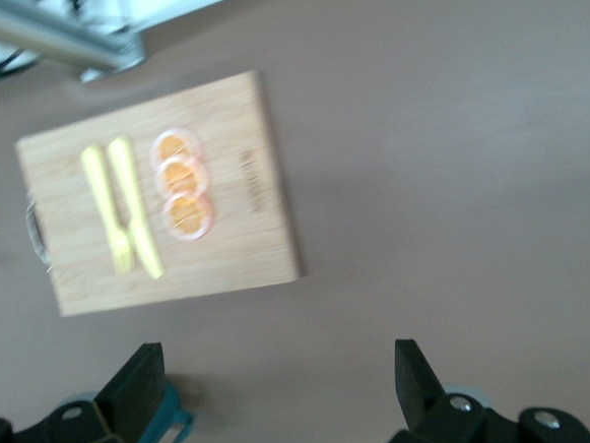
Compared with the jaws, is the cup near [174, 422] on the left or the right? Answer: Left.
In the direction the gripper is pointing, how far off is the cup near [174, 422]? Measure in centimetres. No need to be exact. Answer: 30 centimeters.
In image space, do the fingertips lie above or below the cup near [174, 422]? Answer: Above.
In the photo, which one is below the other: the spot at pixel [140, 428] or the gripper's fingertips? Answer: The spot at pixel [140, 428].
